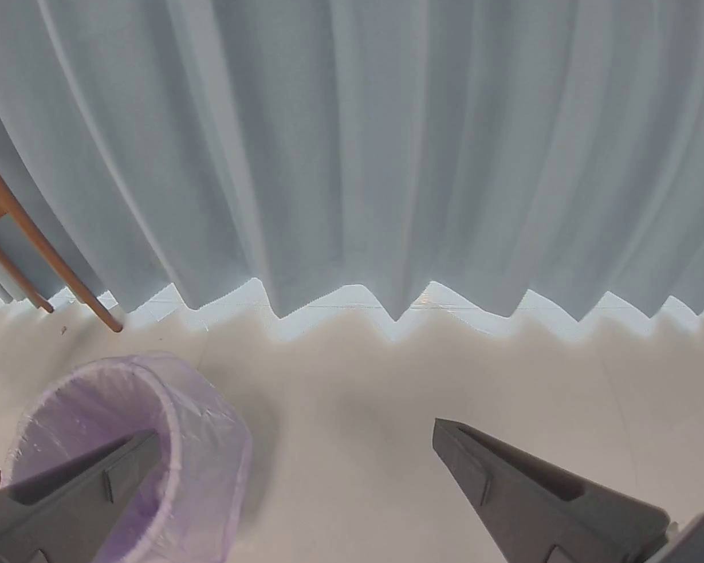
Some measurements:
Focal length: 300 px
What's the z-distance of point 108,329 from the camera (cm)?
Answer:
approximately 59.0 cm
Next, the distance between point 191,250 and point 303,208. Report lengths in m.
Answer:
approximately 0.237 m
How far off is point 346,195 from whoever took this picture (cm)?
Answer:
approximately 47.2 cm
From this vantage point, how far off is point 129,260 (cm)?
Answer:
approximately 53.2 cm
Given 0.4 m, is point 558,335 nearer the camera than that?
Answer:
no
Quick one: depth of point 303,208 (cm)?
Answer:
approximately 44.6 cm
